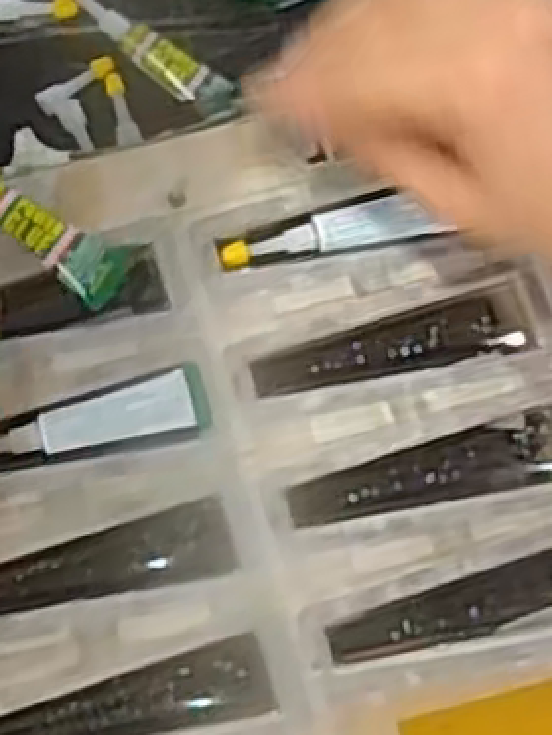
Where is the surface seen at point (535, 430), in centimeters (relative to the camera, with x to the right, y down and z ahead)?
(8.1, 1.9, 40.9)

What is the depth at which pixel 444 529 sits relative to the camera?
15.68 inches

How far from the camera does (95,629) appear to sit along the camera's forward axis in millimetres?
382

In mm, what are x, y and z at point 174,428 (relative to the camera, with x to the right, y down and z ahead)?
(-32, 19, 391)

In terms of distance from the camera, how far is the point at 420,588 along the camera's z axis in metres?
0.393

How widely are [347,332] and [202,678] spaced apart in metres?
0.115

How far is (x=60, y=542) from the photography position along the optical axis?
0.386m

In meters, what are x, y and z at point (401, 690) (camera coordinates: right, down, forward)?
(0.036, 0.094, 0.386)

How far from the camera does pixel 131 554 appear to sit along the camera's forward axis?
0.390 metres

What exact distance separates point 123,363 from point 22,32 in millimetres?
137

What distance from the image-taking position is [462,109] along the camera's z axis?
0.339 metres

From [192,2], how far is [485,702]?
0.259 meters

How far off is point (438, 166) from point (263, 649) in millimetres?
153

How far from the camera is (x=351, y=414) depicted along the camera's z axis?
0.397 m

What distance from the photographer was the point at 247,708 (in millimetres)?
384

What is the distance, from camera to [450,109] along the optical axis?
0.340 meters

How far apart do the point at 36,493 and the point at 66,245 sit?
0.253ft
